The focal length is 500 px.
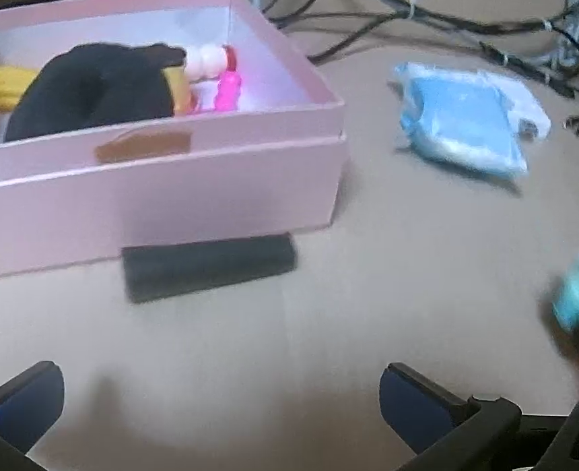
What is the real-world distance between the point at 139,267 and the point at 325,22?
33.7 cm

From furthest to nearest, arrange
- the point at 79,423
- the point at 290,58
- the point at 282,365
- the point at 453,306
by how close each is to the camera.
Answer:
the point at 290,58 > the point at 453,306 > the point at 282,365 > the point at 79,423

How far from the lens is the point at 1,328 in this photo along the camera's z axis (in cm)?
18.2

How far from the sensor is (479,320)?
22.0 cm

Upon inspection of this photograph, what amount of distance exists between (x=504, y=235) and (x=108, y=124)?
0.214 m

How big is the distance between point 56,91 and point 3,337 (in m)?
0.105

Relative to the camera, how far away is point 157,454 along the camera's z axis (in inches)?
6.16

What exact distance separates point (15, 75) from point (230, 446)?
27.2cm

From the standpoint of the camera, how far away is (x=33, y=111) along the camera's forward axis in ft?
0.625

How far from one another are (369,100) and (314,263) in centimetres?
17.9

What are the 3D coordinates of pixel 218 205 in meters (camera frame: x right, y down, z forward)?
(-0.031, -0.013, 0.217)

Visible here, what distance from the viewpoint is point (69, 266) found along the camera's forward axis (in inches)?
8.39

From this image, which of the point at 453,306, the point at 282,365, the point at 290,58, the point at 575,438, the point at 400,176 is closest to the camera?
the point at 575,438

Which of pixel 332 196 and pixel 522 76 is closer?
pixel 332 196

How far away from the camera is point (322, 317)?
0.691 ft

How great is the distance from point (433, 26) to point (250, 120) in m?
0.324

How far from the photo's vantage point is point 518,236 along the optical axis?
27.0 cm

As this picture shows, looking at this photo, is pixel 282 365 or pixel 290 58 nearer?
pixel 282 365

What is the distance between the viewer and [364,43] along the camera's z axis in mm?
452

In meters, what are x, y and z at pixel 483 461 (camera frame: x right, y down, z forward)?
(0.036, 0.039, 0.079)

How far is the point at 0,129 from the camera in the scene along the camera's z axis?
28.7cm

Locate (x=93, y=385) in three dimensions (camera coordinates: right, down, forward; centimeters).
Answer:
(-7.2, 5.6, 17.2)

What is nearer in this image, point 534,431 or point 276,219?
point 534,431
